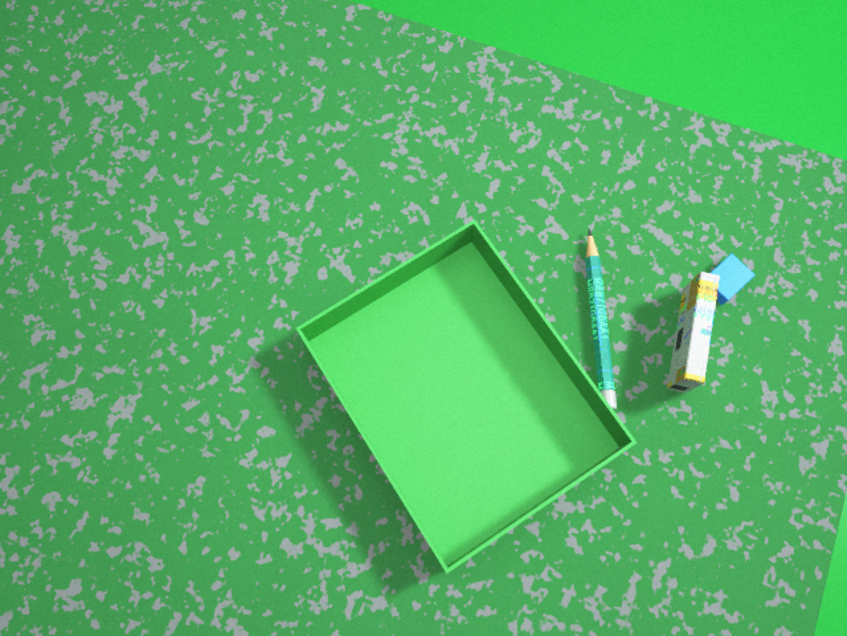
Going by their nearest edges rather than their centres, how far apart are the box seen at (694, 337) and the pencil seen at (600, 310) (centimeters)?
3.7

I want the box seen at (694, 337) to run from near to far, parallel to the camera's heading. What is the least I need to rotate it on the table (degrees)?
18

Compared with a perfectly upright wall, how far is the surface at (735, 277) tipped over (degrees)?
90

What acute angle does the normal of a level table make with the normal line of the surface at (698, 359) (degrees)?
0

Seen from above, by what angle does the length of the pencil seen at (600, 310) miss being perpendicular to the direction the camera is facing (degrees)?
88

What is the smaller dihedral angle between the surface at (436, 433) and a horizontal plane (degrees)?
0

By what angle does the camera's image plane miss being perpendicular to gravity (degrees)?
17

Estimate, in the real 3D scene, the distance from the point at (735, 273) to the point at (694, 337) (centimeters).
7.2

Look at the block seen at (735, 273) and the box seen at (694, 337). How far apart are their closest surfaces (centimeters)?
0.4

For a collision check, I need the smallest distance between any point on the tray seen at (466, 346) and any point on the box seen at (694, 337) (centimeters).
4.9

